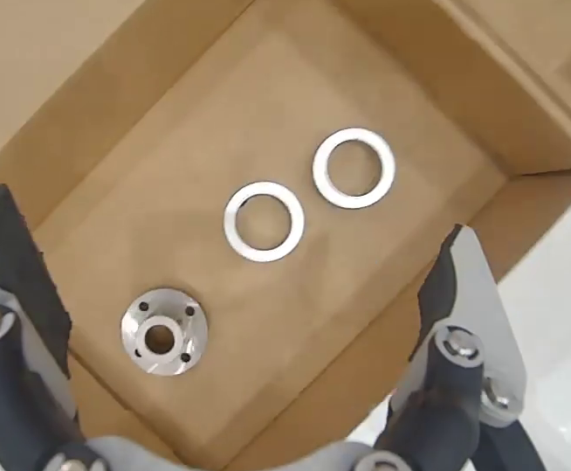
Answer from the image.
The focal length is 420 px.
The straight-line distance between the flanged hub seen at (162,333) and pixel (125,210) is 8.4 centimeters.
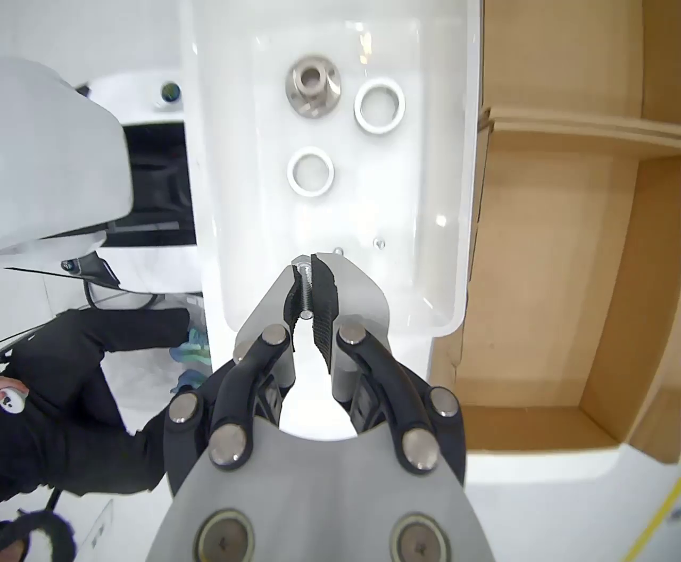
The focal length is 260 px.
The straight-line distance between the small threaded screw seen at (304,295) and the cardboard box seen at (537,277) is 28.8 centimeters.
